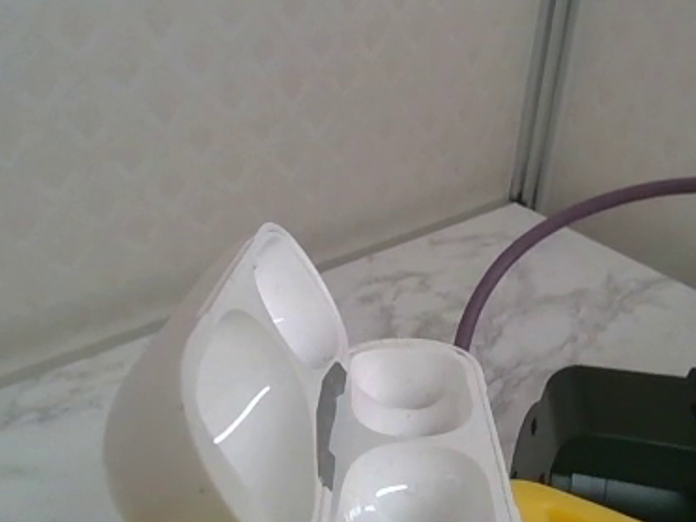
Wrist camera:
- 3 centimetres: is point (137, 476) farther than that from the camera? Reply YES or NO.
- YES.
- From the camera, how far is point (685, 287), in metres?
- 0.787 metres.
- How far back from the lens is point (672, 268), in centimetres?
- 87.8 centimetres.
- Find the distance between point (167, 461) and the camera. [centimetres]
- 6.2 centimetres.
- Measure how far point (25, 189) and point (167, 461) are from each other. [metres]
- 0.574 metres.
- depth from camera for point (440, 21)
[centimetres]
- 79.0 centimetres.
